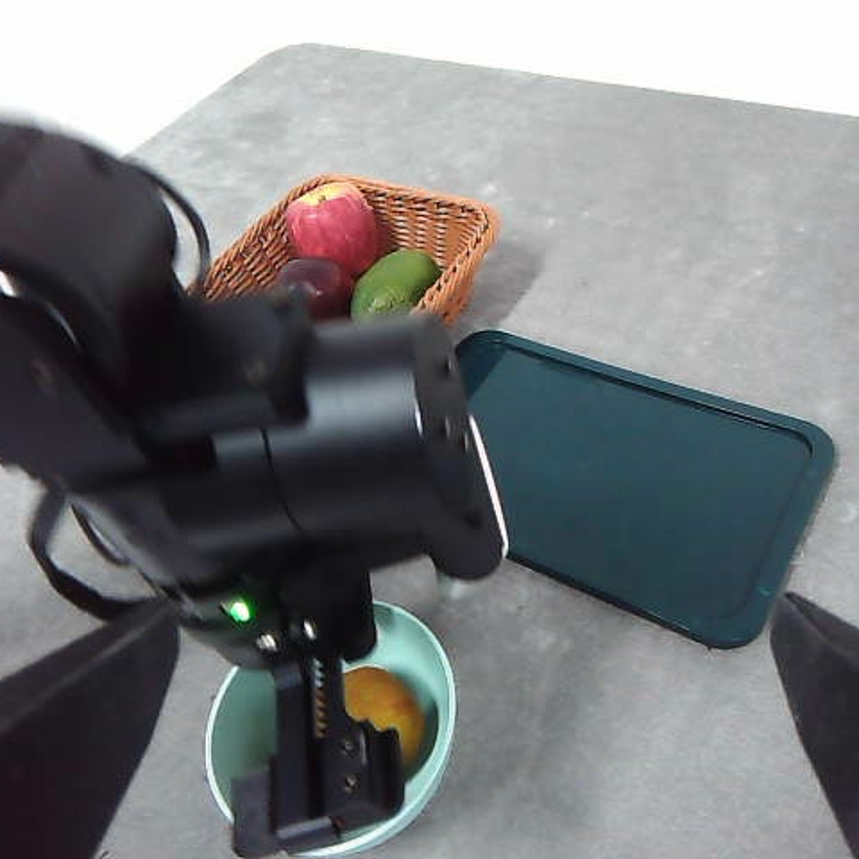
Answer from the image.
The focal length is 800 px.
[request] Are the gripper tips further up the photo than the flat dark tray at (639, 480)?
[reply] no
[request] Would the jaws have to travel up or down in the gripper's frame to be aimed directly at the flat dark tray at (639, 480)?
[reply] down
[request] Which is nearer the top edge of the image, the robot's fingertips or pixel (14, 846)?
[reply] the robot's fingertips
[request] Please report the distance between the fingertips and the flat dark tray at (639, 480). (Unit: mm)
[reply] about 390 millimeters
